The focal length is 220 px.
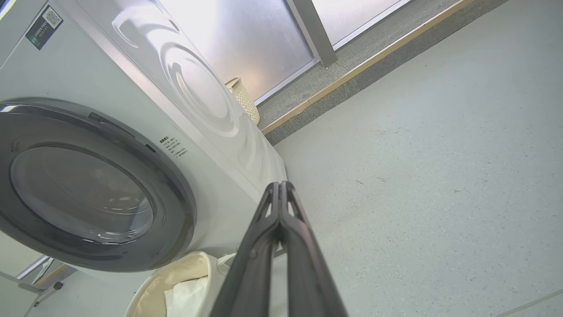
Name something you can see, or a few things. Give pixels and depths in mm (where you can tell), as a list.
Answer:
- grey kerb (352, 75): 1054 mm
- small woven basket (243, 99)
- door (176, 211): 477 mm

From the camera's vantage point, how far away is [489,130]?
22.70 inches

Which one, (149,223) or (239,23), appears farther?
(239,23)

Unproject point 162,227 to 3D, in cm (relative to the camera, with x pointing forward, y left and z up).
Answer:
(52.0, 28.3, -17.0)

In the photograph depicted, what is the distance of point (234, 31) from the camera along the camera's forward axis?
1.144 meters

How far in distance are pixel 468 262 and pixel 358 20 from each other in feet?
4.179

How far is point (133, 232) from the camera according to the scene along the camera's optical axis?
1.901ft

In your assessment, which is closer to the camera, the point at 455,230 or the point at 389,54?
the point at 455,230

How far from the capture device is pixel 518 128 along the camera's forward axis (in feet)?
1.741

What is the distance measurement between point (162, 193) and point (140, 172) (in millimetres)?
63

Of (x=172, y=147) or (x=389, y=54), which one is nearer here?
(x=172, y=147)

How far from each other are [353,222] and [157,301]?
633 mm

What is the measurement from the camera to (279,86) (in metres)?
1.315

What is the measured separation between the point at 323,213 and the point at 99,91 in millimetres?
641

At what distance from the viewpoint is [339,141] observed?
92.5 centimetres

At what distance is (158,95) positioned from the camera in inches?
15.83

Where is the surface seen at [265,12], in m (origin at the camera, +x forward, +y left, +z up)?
(1.115, 0.073, 0.764)

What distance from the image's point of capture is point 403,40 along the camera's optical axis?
3.259ft
